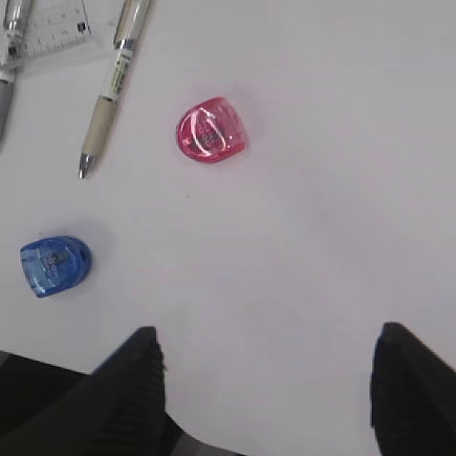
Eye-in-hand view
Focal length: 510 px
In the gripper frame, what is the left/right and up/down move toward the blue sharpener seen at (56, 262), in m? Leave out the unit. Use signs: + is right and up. [-0.130, -0.082]
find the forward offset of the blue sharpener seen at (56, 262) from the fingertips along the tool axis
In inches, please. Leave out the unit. 7.8
